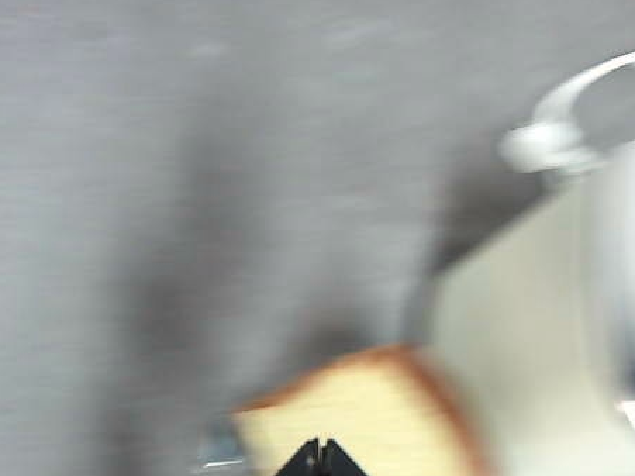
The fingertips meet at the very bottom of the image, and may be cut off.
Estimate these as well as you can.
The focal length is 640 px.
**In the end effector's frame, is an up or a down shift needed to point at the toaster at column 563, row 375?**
In the end effector's frame, the vertical direction toward the toaster at column 563, row 375 is down.

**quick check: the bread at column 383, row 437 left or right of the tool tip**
Relative to the gripper, the bread at column 383, row 437 is on the right.

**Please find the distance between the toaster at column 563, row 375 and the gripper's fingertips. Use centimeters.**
From the end effector fingertips to the toaster at column 563, row 375 it is 15.5 cm.

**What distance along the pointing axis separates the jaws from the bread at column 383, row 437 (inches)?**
Measured along the approach axis, the fingertips are short of the bread at column 383, row 437 by 4.6 in.

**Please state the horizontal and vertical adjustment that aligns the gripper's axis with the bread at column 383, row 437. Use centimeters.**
To center the bread at column 383, row 437 on the tool axis, the gripper moves 2.6 cm right and 6.2 cm down.

